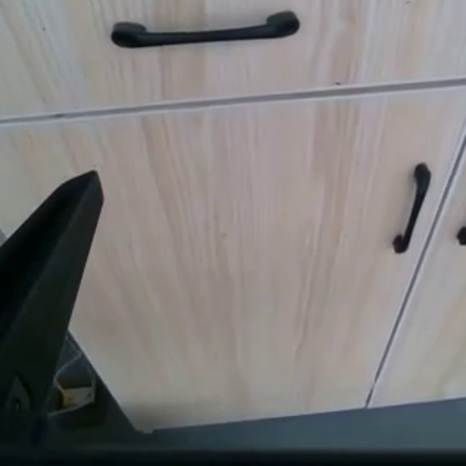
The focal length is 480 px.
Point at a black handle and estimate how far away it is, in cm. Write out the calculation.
Position in the image: (205, 33)
Edge pixels: (111, 36), (297, 23)
Apparent size = √((297 - 111)² + (36 - 23)²) = 186 px
True size ≈ 13.8 cm
Depth = focal length × true size / apparent size = 480 × 13.8 / 186 = 35.6 cm
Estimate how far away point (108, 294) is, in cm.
60.2
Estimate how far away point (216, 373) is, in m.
0.825
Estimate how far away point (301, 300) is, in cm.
67.5
